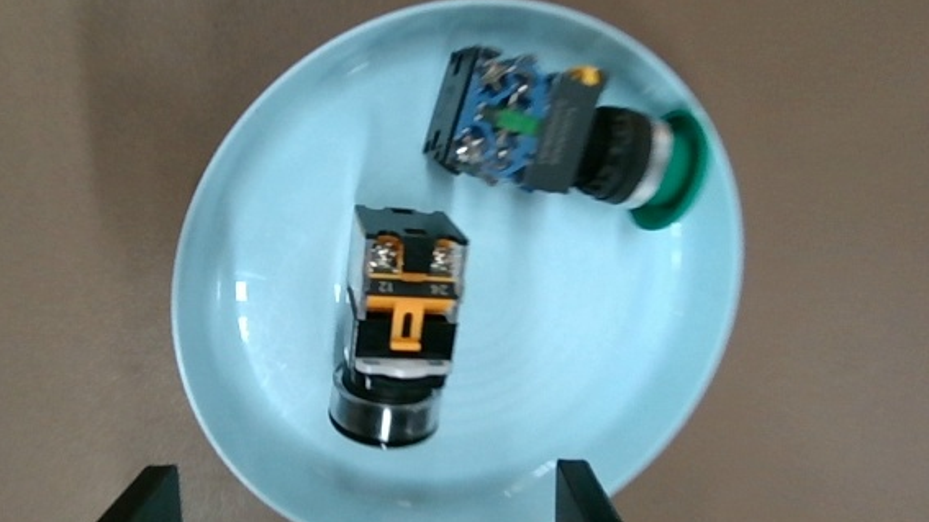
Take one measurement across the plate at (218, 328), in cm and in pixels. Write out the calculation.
True size ≈ 17.9 cm
Opposite edges: (200, 423), (713, 128)
Size in the image = √((713 − 200)² + (423 − 128)²) = 592 px
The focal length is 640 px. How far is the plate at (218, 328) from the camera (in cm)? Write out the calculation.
Distance = focal length × true size ÷ size in the image = 640 × 17.9 ÷ 592 = 19.4 cm
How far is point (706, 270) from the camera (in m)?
0.22
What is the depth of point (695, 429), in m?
0.26
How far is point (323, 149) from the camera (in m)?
0.19
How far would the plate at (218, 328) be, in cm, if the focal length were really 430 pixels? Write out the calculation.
Distance = focal length × true size ÷ size in the image = 430 × 17.9 ÷ 592 = 13.0 cm
